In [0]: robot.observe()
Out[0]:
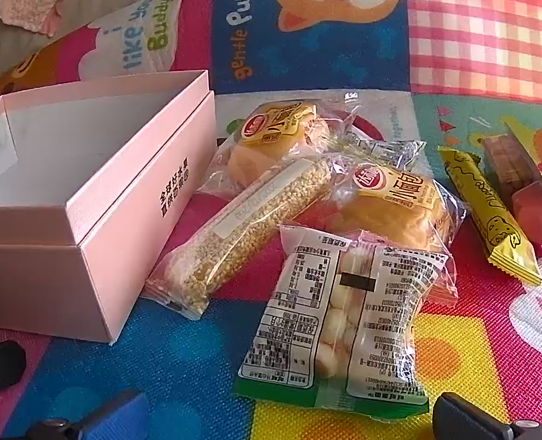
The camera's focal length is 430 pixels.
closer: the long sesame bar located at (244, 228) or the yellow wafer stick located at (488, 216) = long sesame bar
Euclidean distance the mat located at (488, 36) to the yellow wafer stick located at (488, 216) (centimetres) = 25.8
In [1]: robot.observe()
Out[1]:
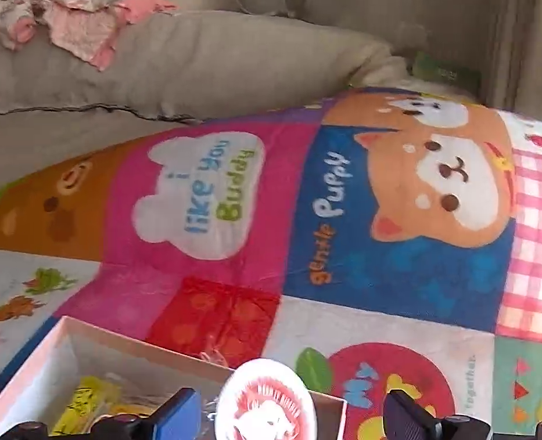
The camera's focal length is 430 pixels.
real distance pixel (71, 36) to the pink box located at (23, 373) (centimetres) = 108.0
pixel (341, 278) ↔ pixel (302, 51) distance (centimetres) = 71.3
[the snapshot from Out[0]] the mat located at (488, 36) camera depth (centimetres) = 37.3
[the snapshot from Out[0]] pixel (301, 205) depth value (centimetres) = 20.2
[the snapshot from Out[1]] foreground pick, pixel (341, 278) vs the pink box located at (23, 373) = pink box located at (23, 373)
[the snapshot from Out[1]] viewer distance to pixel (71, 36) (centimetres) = 102.9
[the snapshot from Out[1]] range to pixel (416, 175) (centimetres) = 37.7
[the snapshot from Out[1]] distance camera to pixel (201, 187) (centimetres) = 41.6
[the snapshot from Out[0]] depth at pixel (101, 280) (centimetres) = 15.9
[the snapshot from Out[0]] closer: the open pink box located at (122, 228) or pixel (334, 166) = open pink box located at (122, 228)
